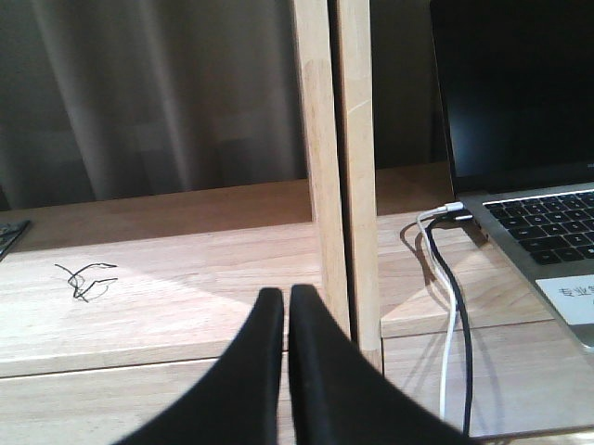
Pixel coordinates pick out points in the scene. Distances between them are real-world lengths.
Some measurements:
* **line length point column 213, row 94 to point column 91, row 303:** 34.5cm.
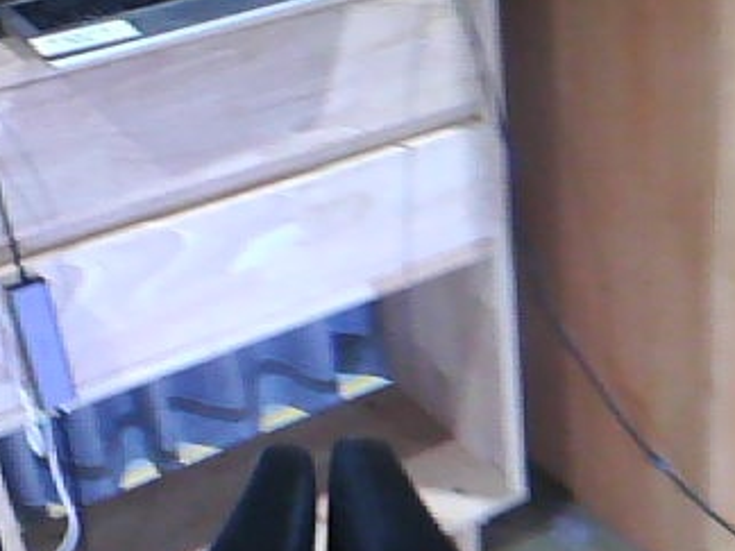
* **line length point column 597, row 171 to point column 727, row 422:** 30.5cm.
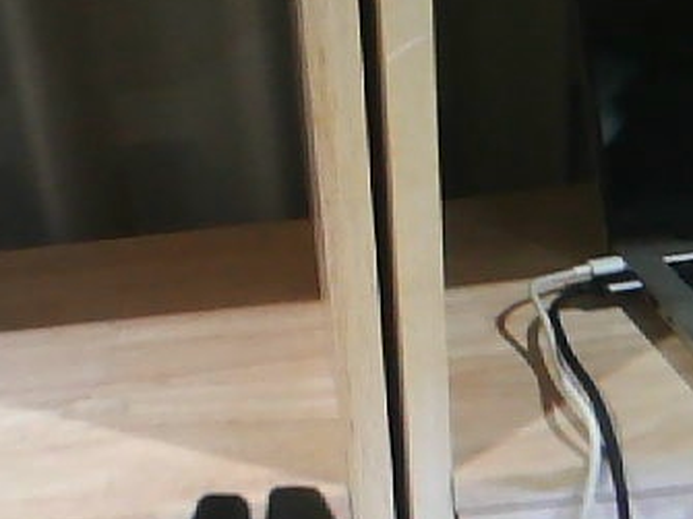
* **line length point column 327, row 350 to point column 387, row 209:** 15.5cm.
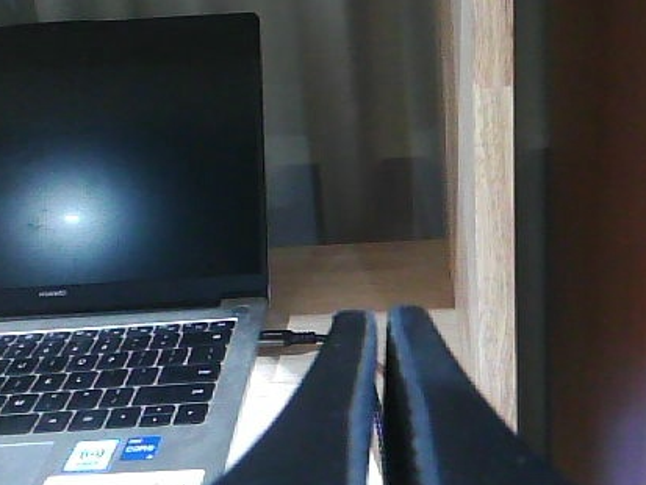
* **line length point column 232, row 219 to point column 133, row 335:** 10.4cm.
